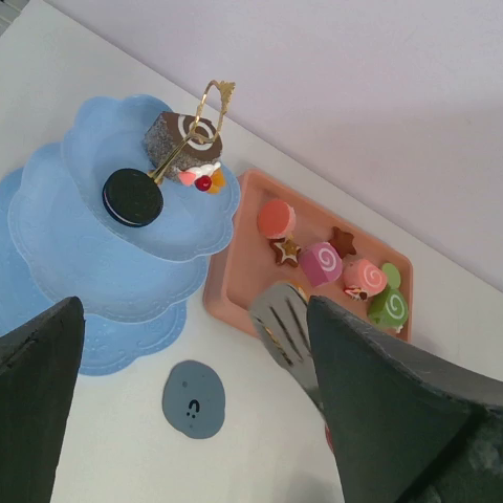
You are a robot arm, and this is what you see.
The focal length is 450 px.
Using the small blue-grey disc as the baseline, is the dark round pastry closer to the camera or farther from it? Closer
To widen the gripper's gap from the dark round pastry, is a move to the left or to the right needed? Right
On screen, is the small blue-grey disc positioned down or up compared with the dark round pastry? Down
